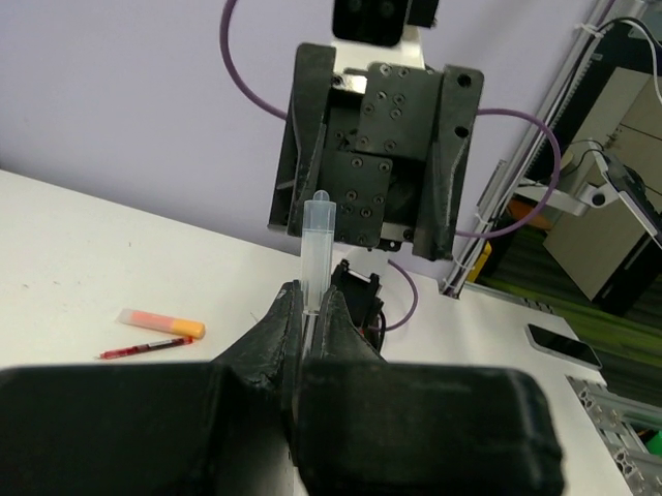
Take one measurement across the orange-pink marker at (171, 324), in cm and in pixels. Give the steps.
True size: about 12.3 cm
Edge pixels: (119, 314), (204, 331)
Size in pixels = sqrt((204 - 119)^2 + (331 - 314)^2) = 87 px
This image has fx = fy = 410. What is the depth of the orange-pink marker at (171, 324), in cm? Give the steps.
Distance from the camera = focal length * true size / size in pixels = 410 * 12.3 / 87 = 58.0 cm
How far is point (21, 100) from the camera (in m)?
0.78
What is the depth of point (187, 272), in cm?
70.5
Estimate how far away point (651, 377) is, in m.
2.42
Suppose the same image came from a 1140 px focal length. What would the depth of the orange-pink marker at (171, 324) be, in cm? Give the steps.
Distance from the camera = focal length * true size / size in pixels = 1140 * 12.3 / 87 = 161.2 cm
